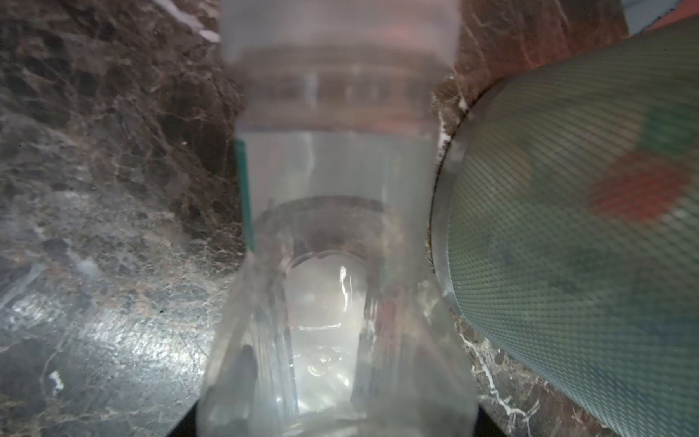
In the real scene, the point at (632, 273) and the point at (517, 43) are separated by 7.0 inches, point to point.
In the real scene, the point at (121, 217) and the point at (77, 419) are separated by 3.6 inches, point to point.
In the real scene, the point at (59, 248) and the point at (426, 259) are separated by 8.2 inches, point to point.
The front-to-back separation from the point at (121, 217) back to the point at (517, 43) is 3.9 inches.
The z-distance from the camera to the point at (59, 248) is 4.1 inches.
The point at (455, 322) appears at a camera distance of 9.2 inches.
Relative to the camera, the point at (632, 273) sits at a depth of 4.6 inches.
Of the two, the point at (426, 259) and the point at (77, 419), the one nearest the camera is the point at (77, 419).
